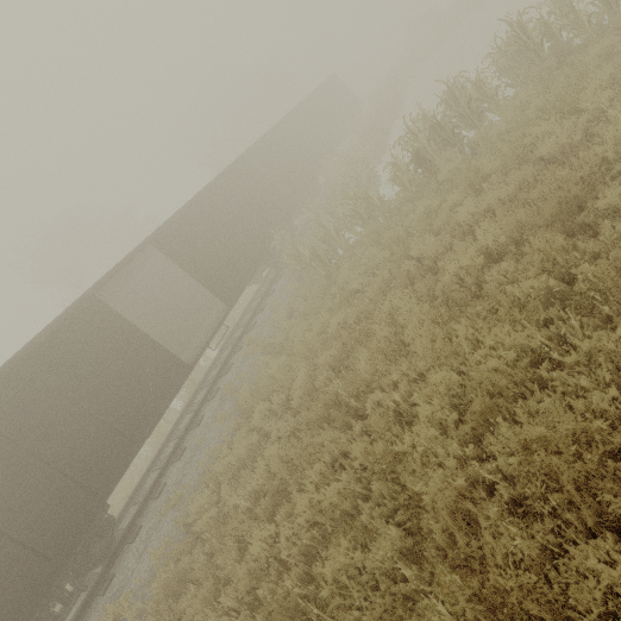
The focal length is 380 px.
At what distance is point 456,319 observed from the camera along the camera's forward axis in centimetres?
582

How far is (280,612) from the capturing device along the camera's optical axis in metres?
4.45

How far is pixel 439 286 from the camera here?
6590mm

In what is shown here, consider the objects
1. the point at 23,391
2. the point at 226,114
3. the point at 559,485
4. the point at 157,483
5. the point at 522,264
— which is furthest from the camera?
the point at 226,114

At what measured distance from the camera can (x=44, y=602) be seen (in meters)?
7.46

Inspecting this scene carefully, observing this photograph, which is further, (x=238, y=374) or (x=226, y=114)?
(x=226, y=114)

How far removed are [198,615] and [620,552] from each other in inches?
218

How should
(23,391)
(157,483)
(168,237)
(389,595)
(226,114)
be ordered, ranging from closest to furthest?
(389,595) → (23,391) → (157,483) → (168,237) → (226,114)

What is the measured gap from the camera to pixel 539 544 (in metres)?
2.90

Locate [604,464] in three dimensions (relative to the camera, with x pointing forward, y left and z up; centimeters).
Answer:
(307, -220, -115)

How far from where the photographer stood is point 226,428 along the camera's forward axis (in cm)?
985

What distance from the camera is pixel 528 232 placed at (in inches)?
231

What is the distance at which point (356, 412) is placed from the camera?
20.9ft

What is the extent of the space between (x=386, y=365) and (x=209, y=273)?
29.1 ft

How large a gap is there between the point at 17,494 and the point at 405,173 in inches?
498

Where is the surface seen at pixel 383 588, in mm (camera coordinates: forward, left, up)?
(3964, -711, -2760)

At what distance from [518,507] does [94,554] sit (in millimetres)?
8912

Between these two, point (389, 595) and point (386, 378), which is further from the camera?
point (386, 378)

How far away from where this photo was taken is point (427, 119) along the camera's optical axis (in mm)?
10994

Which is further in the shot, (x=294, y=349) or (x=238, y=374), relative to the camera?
(x=238, y=374)
